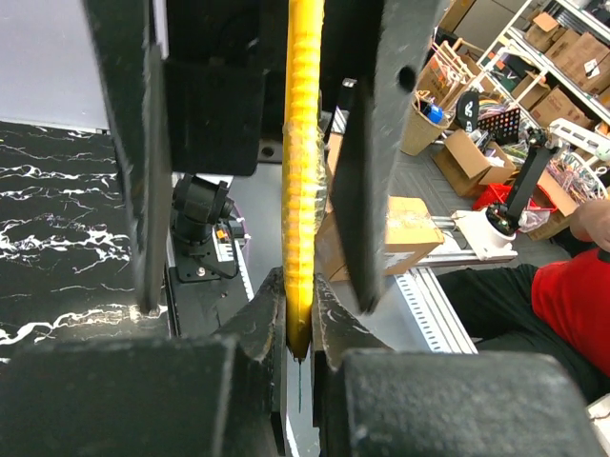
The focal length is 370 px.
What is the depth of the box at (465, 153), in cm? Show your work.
Real size ≈ 49.4 cm
Edge pixels: (451, 134), (488, 183)
Size in pixels = √((488 - 451)² + (183 - 134)²) = 61 px
Distance = focal length · real size / size in pixels = 370 · 49.4 / 61 = 299.6 cm
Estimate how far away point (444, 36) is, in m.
3.803
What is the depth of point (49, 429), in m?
0.029
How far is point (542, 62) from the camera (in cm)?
331.7
